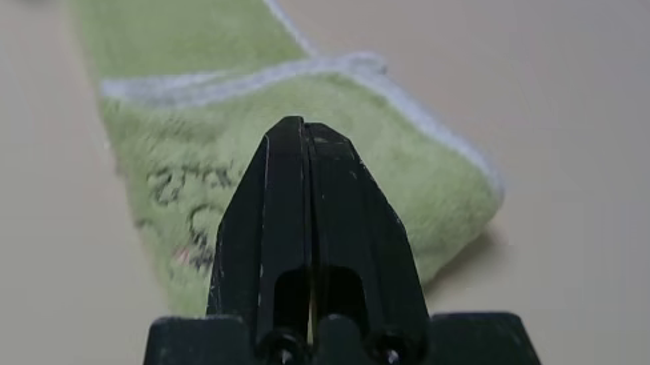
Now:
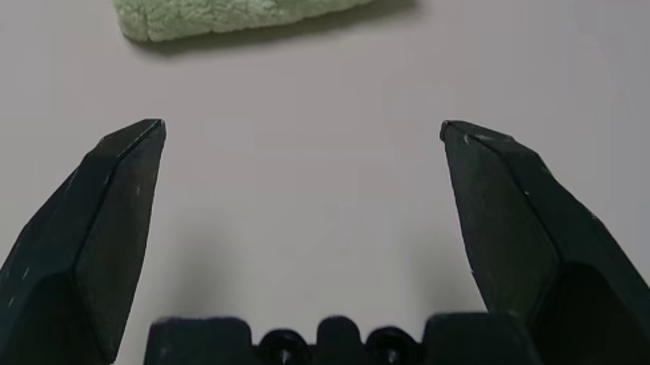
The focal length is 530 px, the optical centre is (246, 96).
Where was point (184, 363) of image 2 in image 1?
on the gripper
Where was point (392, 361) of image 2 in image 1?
on the gripper
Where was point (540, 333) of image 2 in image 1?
on the gripper
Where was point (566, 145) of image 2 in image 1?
[503, 241]
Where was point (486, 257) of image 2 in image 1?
on the gripper
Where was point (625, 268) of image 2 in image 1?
on the gripper
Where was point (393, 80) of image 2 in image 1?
hidden
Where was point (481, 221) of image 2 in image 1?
on the gripper
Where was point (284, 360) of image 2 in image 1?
on the gripper
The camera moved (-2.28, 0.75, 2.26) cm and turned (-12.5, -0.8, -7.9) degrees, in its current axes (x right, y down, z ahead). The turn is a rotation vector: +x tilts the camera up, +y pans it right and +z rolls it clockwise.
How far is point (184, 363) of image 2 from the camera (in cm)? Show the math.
In image 1: it moves with the camera, so can't triangulate
Depth by eye ≈ 6.1 cm
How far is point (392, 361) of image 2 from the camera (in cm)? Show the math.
In image 1: it moves with the camera, so can't triangulate
Depth by eye ≈ 6.3 cm
